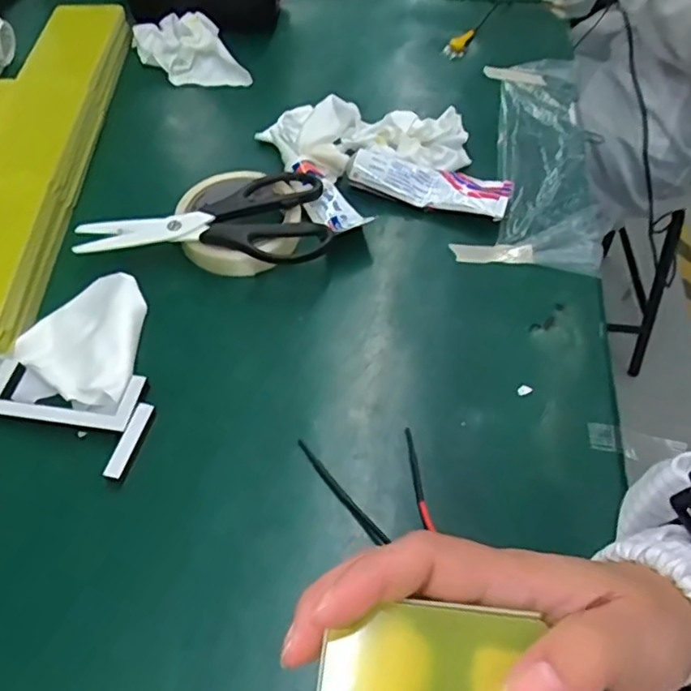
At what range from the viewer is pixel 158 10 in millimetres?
675

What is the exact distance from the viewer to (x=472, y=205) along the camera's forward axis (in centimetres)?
50.1

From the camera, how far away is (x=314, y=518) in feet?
1.179

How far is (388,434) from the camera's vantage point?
39.4cm

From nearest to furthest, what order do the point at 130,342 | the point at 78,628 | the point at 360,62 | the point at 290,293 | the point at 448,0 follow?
the point at 78,628
the point at 130,342
the point at 290,293
the point at 360,62
the point at 448,0

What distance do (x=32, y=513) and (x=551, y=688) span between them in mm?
300

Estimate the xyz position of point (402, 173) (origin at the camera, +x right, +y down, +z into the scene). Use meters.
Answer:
(0.048, -0.143, 0.515)

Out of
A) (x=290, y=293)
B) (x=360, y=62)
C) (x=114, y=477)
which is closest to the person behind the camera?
(x=114, y=477)

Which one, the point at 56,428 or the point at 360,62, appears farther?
the point at 360,62

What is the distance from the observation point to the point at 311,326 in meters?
0.449

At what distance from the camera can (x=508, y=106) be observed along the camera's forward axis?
0.613 metres

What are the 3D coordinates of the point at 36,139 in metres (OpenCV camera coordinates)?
(-0.246, -0.164, 0.490)

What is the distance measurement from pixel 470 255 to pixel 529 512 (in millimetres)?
210

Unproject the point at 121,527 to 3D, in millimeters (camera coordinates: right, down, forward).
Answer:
(-129, 105, 355)

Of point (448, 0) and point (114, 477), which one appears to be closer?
point (114, 477)

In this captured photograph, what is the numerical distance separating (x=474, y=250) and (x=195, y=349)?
0.749 feet

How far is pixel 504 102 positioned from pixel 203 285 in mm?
368

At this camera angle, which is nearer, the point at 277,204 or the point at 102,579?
the point at 102,579

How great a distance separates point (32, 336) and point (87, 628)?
7.97 inches

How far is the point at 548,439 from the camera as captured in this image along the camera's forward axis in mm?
392

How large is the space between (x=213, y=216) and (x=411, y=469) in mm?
242

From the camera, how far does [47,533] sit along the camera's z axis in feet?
1.149

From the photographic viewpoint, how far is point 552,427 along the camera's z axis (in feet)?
1.301
